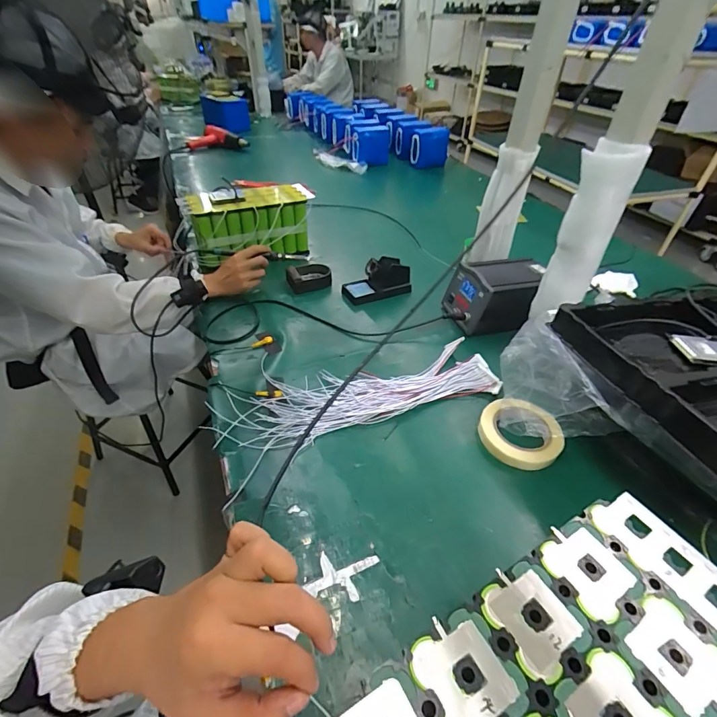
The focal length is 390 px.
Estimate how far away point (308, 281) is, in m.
0.93
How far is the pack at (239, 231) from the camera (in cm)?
104.2
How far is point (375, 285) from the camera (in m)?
0.88
